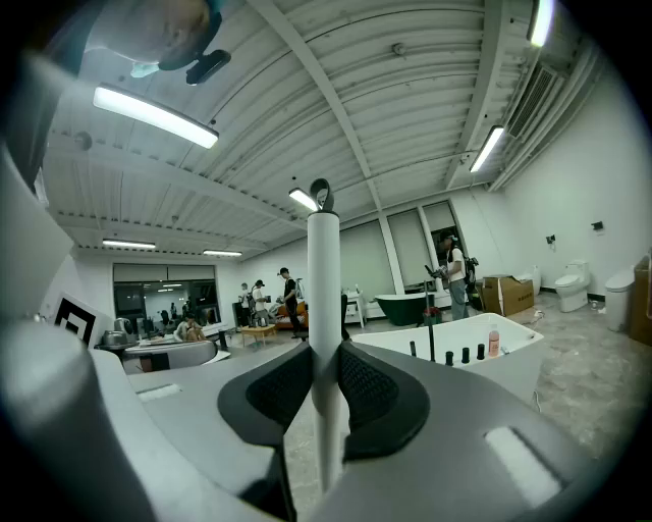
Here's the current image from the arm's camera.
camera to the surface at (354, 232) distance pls 4.0 m
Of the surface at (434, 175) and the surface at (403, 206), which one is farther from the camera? The surface at (403, 206)
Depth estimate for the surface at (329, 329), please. 0.1 m
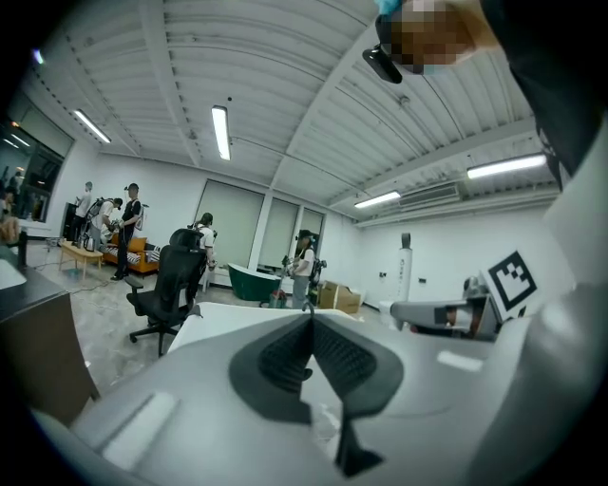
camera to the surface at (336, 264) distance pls 4.1 m
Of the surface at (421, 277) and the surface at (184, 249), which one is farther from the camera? The surface at (421, 277)
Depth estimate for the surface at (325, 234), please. 4.1 m
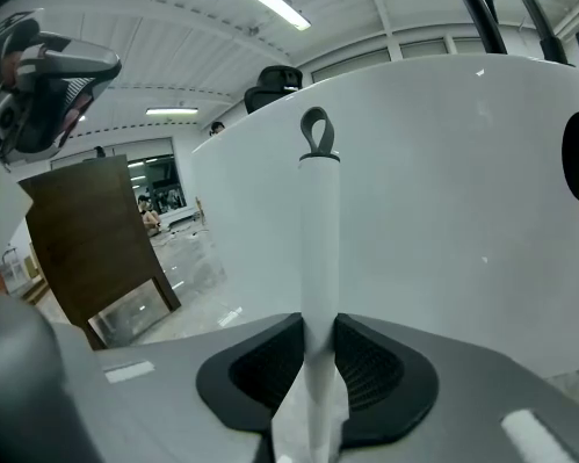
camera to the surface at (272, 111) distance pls 0.2 m
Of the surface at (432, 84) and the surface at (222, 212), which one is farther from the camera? The surface at (222, 212)
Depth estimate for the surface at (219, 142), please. 0.3 m
